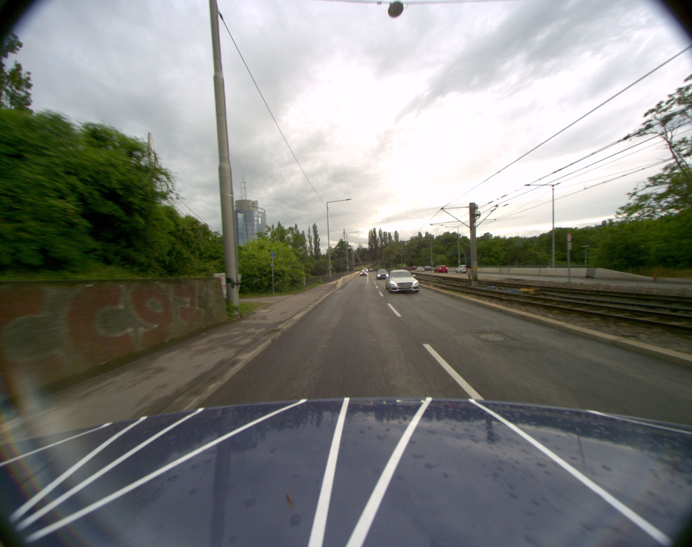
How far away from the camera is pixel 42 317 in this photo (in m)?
3.14

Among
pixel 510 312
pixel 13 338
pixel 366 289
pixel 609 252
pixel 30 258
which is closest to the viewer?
pixel 13 338

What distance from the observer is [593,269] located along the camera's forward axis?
71.9 ft

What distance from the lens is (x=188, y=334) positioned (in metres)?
5.68

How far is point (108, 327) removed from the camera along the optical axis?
3.88m

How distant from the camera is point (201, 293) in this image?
6383 millimetres

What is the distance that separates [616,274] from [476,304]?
1977 cm

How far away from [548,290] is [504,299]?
5139 millimetres

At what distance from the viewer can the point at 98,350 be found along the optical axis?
371 centimetres

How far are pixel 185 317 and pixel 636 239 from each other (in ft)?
108

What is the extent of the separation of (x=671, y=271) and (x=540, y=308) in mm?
19520

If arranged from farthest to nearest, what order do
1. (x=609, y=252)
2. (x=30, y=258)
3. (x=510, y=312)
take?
(x=609, y=252) → (x=510, y=312) → (x=30, y=258)

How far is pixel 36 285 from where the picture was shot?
4172 mm

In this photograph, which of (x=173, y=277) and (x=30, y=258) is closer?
(x=30, y=258)

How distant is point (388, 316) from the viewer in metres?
8.42

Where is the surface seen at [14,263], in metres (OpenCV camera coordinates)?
(-5.21, -0.20, 3.81)

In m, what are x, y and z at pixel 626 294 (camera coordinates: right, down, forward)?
(12.45, 0.81, 10.84)

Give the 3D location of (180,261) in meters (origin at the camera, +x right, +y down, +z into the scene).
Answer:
(-7.48, -0.65, 10.92)

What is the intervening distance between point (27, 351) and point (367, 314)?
7.61 metres

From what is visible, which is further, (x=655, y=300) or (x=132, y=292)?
(x=655, y=300)

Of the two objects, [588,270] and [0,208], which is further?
[588,270]

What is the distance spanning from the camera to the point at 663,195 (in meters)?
20.8

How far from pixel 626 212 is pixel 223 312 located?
1250 inches
